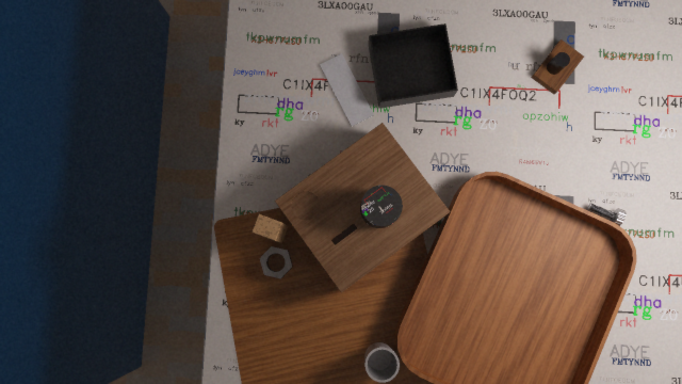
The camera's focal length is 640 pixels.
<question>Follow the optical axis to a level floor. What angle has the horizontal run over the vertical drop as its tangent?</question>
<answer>roughly 6°</answer>
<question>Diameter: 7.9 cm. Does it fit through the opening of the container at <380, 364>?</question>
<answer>nope</answer>
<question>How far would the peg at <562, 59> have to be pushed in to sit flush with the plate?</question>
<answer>roughly 3.5 cm</answer>
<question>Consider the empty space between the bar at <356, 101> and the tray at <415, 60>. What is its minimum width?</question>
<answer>roughly 1.1 cm</answer>
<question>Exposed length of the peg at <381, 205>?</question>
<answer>roughly 5.0 cm</answer>
